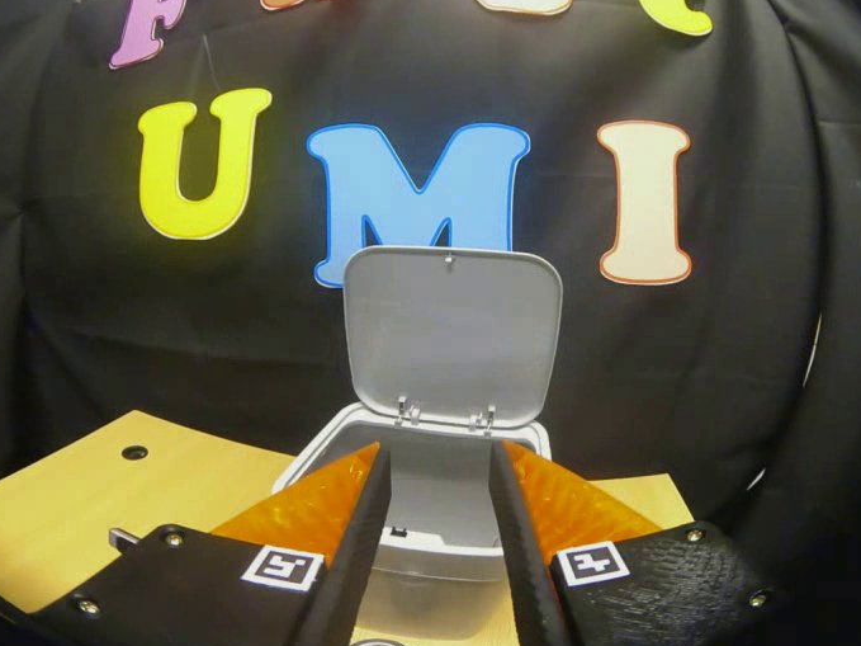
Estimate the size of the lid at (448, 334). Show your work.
Physical size ≈ 19.8 cm
Edge pixels: (346, 328), (556, 342)
Apparent size = sqrt((556 - 346)^2 + (342 - 328)^2) = 210 px
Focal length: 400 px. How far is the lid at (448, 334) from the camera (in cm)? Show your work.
Distance from the camera = focal length * physical size / apparent size = 400 * 19.8 / 210 = 37.7 cm
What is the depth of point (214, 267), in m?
0.628
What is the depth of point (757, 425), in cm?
60.9
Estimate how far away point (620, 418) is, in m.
0.639
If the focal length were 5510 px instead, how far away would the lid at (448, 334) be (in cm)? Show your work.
Distance from the camera = focal length * physical size / apparent size = 5510 * 19.8 / 210 = 519.5 cm
